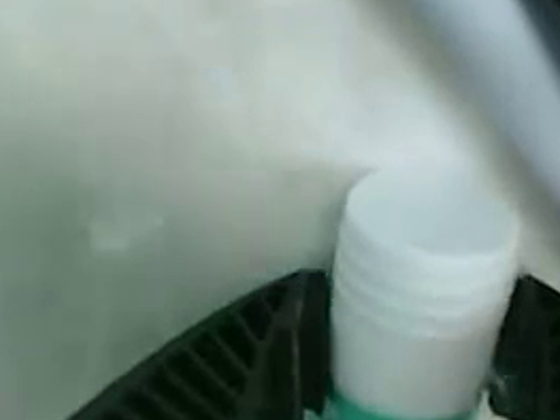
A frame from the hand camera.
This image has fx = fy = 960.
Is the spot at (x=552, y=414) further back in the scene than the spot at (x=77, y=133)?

no

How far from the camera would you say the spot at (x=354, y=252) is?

approx. 0.119 meters

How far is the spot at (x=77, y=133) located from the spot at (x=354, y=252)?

approx. 0.038 meters

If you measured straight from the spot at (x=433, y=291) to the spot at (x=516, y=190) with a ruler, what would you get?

approx. 0.024 meters

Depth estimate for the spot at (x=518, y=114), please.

approx. 0.114 meters

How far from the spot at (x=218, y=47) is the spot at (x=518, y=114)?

approx. 0.038 meters

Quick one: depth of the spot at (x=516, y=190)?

approx. 0.130 meters

